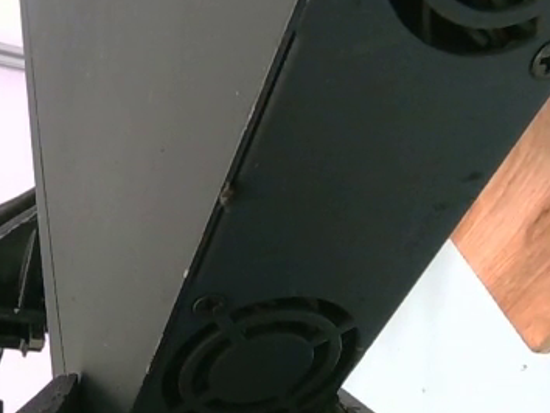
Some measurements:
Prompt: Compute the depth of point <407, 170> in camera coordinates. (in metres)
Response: 0.087 metres

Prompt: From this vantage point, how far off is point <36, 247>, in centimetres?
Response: 33.8 centimetres

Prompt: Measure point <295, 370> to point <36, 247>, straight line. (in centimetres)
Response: 26.9 centimetres

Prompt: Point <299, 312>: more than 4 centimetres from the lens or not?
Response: yes

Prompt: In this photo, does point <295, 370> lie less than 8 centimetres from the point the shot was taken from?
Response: no

